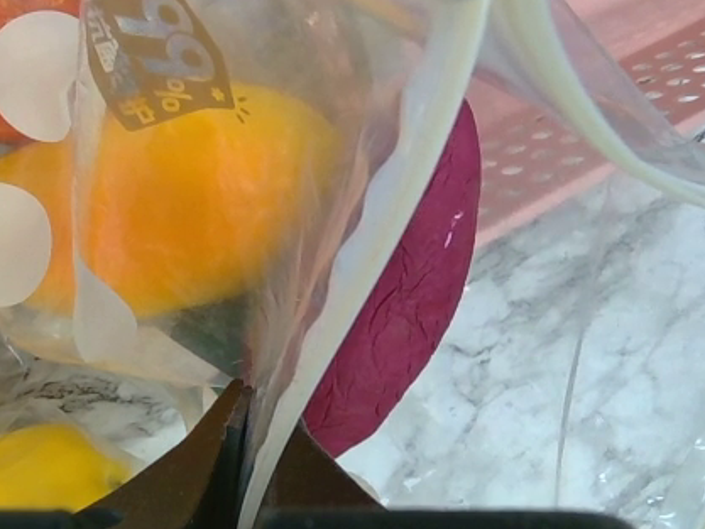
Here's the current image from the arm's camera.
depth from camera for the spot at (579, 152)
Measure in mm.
approximately 262 mm
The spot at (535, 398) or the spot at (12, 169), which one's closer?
the spot at (12, 169)
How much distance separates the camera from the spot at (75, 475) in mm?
approximately 189 mm
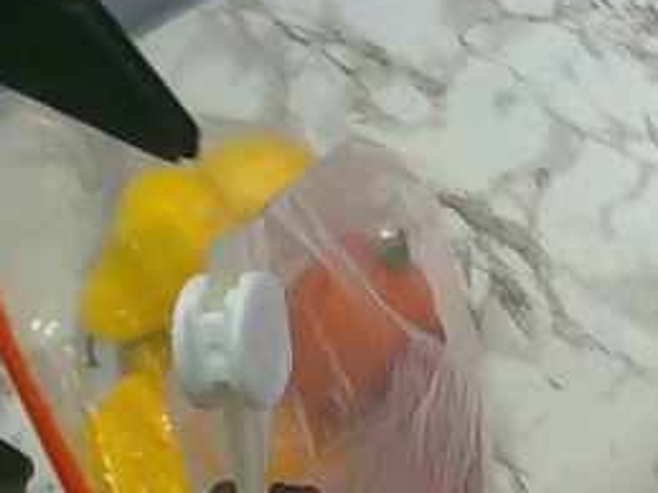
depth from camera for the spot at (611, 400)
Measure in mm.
approximately 511 mm
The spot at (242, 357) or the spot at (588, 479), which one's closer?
the spot at (242, 357)
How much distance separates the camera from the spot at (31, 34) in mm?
approximately 228 mm
